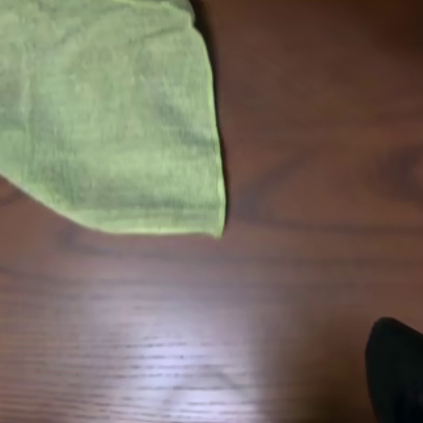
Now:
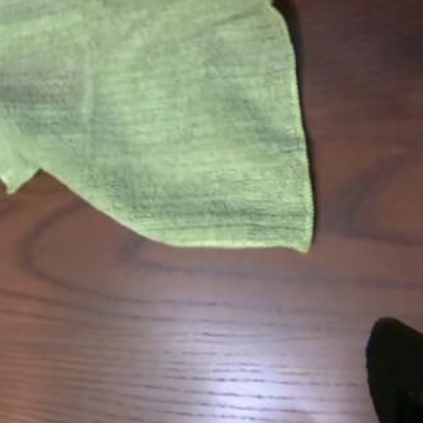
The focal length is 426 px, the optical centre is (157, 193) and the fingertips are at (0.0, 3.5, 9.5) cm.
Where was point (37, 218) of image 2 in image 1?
out of view
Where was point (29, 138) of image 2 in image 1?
out of view
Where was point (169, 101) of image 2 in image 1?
[103, 104]
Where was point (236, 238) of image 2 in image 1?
[162, 226]
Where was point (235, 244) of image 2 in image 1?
[160, 230]
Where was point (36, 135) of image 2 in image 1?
out of view
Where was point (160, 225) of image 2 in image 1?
[95, 215]
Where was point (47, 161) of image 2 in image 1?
out of view
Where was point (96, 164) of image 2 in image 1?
[35, 159]
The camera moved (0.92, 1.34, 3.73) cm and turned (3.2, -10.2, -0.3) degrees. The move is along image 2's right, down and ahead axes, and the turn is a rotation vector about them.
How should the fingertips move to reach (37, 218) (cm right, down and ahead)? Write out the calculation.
Same point in image 1: out of view, so can't triangulate
Estimated depth ≈ 33.8 cm
Right of the camera = (x - centre x) × depth / focal length = (37 - 157) × 33.8 / 426 = -9.5 cm
Down from the camera = (y - centre y) × depth / focal length = (218 - 193) × 33.8 / 426 = 2.0 cm
Offset = (right, down, depth) - fingertips = (-9.5, 2.0, 33.8) - (0.0, 3.5, 9.5) = (-9.5, -1.5, 24.3) cm
Between the fingers? no
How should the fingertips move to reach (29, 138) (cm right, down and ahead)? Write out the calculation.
Same point in image 1: out of view, so can't triangulate
Estimated depth ≈ 32.9 cm
Right of the camera = (x - centre x) × depth / focal length = (29 - 157) × 32.9 / 426 = -9.9 cm
Down from the camera = (y - centre y) × depth / focal length = (138 - 193) × 32.9 / 426 = -4.2 cm
Offset = (right, down, depth) - fingertips = (-9.9, -4.2, 32.9) - (0.0, 3.5, 9.5) = (-9.9, -7.7, 23.4) cm
Between the fingers? no
